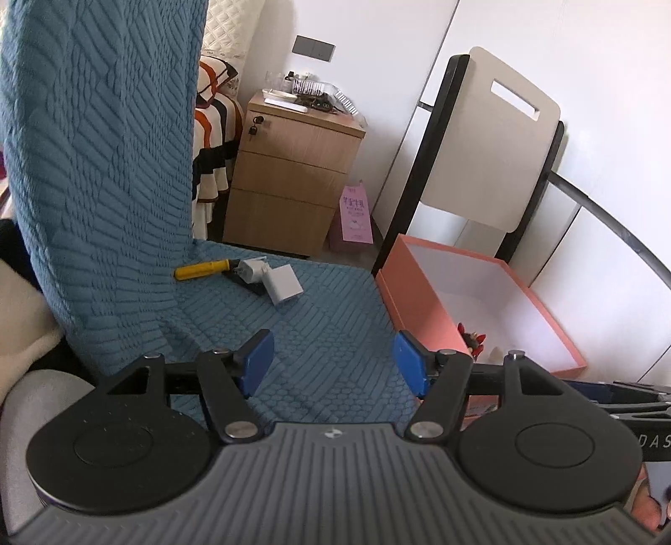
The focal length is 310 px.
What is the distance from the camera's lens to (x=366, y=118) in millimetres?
1382

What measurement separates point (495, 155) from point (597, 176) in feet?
0.84

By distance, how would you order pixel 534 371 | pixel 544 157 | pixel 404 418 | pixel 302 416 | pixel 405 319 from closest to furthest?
pixel 534 371, pixel 302 416, pixel 404 418, pixel 405 319, pixel 544 157

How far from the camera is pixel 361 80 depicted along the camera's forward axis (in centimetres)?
126.6

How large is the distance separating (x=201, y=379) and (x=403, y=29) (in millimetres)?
1559

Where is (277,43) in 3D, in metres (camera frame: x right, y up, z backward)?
(-0.261, 0.950, -1.098)

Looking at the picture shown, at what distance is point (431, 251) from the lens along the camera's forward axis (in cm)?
61.5

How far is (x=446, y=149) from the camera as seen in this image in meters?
0.53

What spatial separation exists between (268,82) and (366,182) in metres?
0.71

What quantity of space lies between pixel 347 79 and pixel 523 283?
115.3 centimetres

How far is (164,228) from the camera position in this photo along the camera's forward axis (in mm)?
395

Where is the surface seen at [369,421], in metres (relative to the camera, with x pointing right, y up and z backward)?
(0.042, -0.206, -0.371)

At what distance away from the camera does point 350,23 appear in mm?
1093

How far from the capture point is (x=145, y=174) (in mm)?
301

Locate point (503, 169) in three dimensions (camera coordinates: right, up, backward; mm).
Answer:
(351, 196, -578)

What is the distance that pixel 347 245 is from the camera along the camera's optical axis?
1.42m

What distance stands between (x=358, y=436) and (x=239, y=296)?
0.46m

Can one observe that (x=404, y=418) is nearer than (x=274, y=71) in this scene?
Yes

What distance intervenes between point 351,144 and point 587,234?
2.588ft

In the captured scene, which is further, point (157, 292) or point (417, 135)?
point (417, 135)

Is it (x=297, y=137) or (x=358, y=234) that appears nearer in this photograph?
(x=297, y=137)

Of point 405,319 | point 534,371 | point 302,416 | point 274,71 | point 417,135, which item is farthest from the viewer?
point 417,135

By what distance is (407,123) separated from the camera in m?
1.42
